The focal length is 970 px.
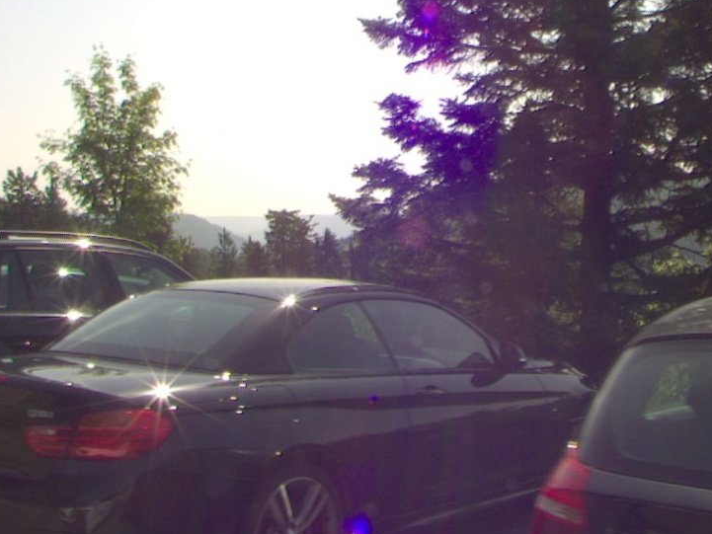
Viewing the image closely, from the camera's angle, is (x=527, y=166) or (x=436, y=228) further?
(x=436, y=228)

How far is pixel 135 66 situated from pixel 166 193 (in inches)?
73.7

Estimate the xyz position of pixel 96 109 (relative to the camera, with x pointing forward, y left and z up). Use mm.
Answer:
(14083, 3743, 2192)

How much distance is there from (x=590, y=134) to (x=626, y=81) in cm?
71

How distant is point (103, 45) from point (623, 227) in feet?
27.1

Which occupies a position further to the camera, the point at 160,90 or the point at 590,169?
the point at 160,90

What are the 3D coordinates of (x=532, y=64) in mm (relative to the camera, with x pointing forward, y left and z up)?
(13026, -2398, 2634)

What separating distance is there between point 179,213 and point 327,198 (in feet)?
10.8

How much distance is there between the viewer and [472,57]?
13.2 metres

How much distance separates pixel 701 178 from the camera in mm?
11042

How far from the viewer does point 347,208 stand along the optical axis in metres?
13.1

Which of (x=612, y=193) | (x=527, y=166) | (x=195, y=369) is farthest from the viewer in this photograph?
(x=612, y=193)

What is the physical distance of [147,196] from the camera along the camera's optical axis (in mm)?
14429

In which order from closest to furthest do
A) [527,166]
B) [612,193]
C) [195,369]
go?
[195,369]
[527,166]
[612,193]

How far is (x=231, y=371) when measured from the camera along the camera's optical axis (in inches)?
160

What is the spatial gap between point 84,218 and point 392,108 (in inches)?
213

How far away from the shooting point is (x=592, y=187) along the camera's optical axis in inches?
454

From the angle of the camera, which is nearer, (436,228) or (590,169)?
(590,169)

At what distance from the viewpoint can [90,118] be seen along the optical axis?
14.2 metres

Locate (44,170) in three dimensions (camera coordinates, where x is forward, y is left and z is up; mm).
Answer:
(14379, 4562, 1377)

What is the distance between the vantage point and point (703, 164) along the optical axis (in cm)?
1245

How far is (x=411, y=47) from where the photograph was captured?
12.4 metres

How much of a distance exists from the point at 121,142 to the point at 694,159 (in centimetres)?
789
